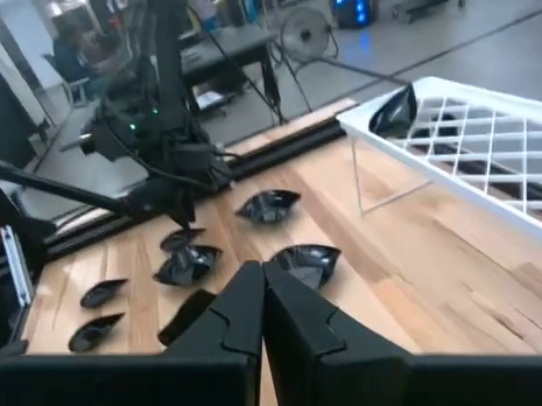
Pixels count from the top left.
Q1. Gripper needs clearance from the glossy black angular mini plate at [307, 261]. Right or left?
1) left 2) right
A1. 1

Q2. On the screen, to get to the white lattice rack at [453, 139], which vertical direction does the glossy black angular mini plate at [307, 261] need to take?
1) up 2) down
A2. 1

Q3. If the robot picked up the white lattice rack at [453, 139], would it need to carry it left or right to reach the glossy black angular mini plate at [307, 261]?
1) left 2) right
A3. 1

